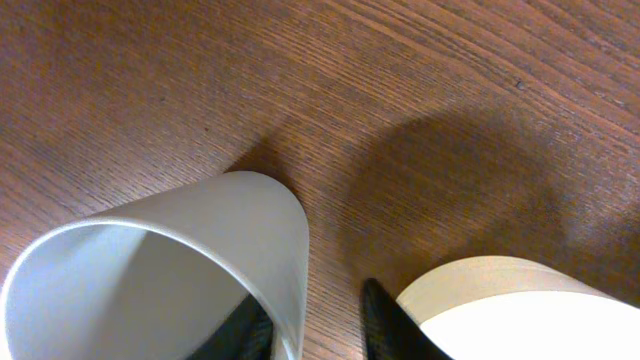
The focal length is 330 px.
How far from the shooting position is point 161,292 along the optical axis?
0.128 meters

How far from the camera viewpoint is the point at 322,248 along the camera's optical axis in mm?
160

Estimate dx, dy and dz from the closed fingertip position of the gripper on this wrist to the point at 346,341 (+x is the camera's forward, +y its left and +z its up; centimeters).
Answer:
(7.8, -1.4, -5.2)

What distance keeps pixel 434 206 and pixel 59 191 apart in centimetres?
19.1

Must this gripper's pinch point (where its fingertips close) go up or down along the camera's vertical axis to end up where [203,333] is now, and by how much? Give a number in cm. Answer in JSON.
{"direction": "down", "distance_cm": 2.9}

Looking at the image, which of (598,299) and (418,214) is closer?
(598,299)

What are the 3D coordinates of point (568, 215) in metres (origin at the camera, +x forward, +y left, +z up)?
(0.141, -0.109, -0.015)

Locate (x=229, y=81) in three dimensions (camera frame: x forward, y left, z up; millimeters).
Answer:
(144, 41, 44)

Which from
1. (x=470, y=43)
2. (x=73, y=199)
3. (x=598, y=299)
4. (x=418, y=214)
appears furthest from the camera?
(x=73, y=199)

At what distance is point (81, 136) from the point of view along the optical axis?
0.160m

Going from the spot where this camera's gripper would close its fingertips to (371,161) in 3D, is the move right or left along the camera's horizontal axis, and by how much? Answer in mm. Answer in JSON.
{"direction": "right", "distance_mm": 23}

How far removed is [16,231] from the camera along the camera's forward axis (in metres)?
0.180

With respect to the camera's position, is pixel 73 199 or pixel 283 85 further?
pixel 73 199

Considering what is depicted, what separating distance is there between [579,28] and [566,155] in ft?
0.161

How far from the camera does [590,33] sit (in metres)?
0.122

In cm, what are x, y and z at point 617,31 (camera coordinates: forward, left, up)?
(12.1, -11.1, 5.6)

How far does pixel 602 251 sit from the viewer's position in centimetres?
14.4

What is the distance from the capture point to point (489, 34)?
0.414ft

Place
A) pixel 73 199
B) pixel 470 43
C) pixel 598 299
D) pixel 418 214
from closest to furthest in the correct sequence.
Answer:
pixel 598 299 < pixel 470 43 < pixel 418 214 < pixel 73 199

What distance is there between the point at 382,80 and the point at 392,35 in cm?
1.8

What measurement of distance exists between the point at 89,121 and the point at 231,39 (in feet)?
0.273

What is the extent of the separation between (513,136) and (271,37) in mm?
110

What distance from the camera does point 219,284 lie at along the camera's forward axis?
147mm

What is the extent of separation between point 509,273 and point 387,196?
56 millimetres

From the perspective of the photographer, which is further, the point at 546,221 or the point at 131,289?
the point at 546,221

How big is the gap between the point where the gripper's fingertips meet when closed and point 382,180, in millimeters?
68

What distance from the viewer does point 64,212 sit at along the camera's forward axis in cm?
17.3
